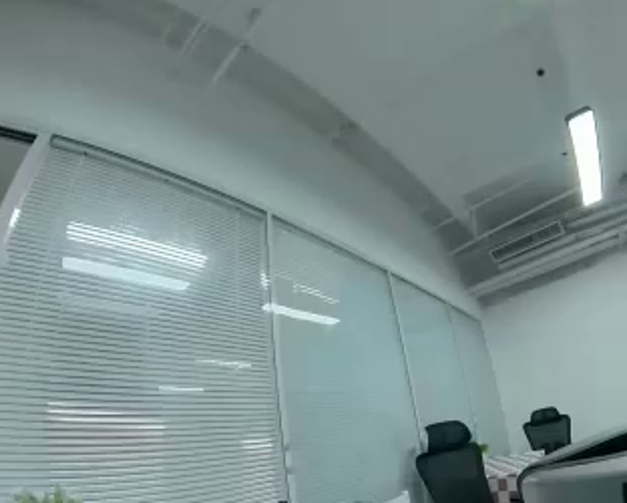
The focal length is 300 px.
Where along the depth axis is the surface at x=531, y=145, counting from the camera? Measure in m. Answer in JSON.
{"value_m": 2.566}

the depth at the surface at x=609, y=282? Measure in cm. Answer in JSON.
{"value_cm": 265.8}

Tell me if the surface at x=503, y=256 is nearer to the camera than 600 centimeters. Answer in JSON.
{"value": true}

